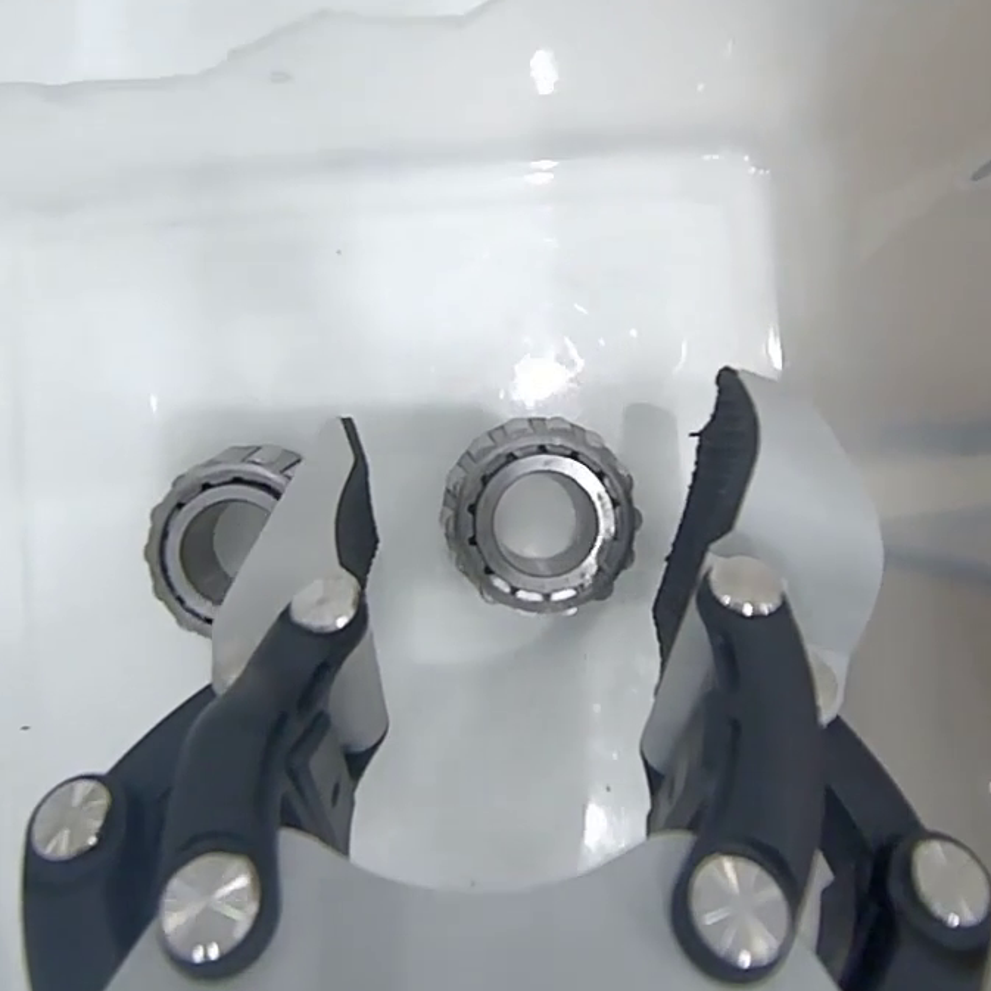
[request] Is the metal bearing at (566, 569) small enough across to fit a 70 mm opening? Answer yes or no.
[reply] Yes.
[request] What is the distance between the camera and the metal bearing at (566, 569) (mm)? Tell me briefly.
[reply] The camera sees the metal bearing at (566, 569) at a depth of 132 mm.
